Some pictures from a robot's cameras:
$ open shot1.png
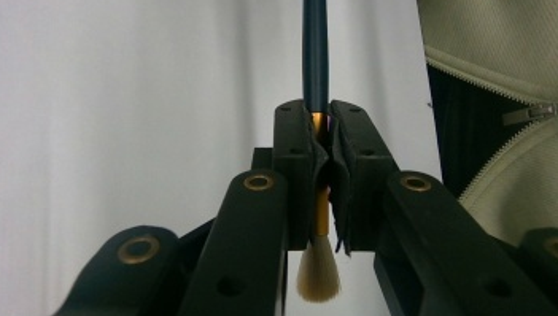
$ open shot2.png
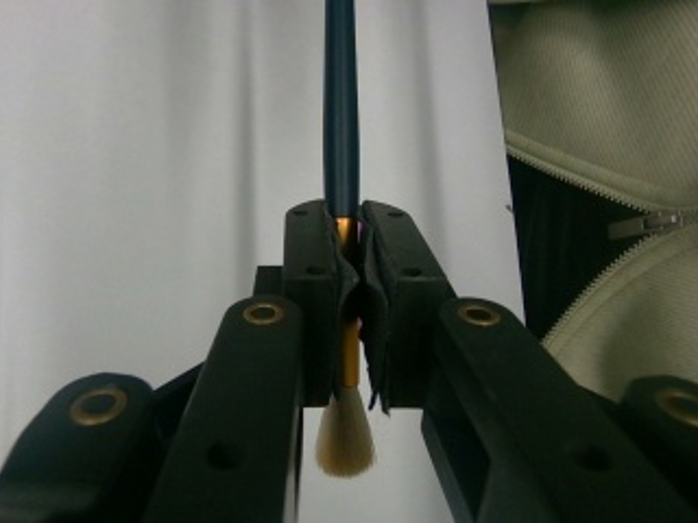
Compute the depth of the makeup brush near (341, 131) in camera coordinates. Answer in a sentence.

It's about 9.7 cm away.

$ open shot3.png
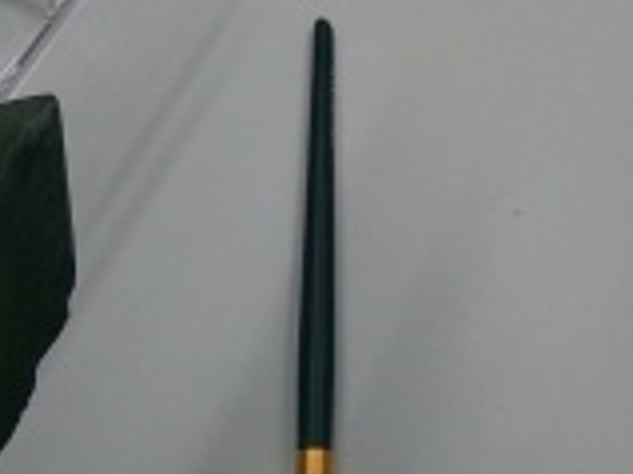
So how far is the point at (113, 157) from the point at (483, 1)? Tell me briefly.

Approximately 11.0 cm.

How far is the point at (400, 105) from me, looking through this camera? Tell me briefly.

22.2 cm.

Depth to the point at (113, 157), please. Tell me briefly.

20.9 cm from the camera.

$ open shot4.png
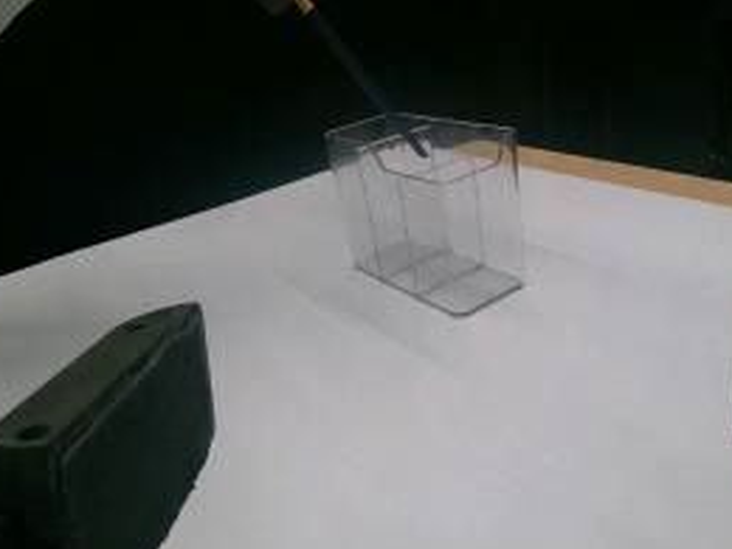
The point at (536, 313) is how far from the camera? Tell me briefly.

Maybe 35.7 cm.

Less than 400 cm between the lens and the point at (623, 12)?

yes

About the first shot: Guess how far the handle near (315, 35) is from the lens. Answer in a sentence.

The handle near (315, 35) sits about 9.6 cm away.

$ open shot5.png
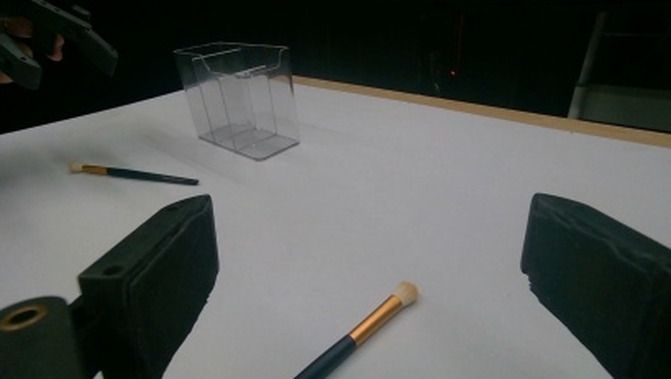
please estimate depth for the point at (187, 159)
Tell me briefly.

Maybe 38.0 cm.

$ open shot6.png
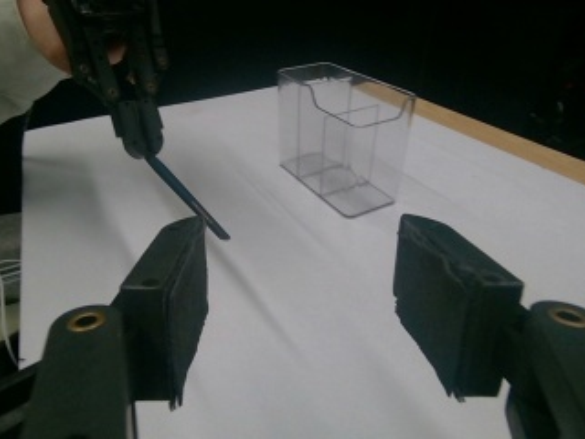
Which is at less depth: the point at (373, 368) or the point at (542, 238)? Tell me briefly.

the point at (373, 368)

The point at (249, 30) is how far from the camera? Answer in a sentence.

It's roughly 104.6 cm from the lens.

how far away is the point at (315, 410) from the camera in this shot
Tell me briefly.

Estimated at 21.3 cm.

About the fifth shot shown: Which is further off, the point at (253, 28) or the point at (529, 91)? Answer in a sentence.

That's the point at (529, 91).

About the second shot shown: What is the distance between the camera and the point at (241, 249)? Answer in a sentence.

The point at (241, 249) sits about 20.0 cm away.

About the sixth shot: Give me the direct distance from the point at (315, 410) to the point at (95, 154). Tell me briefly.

Roughly 38.5 cm in a straight line.

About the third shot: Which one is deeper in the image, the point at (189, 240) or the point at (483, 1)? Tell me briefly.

Farther: the point at (483, 1)

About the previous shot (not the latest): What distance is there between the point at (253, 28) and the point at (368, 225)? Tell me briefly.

About 118.9 cm.

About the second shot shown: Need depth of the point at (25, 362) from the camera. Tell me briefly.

18.3 cm, roughly.

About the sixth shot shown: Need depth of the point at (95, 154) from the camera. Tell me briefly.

Maybe 45.3 cm.

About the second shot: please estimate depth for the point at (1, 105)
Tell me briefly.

Roughly 19.8 cm.

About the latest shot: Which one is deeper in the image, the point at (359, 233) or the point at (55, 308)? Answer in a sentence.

The point at (359, 233) is the more distant one.

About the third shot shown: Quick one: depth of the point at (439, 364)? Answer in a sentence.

It's 19.6 cm away.

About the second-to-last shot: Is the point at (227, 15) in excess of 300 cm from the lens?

no

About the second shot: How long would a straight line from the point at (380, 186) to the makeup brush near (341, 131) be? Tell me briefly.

Best guess: 11.6 cm.

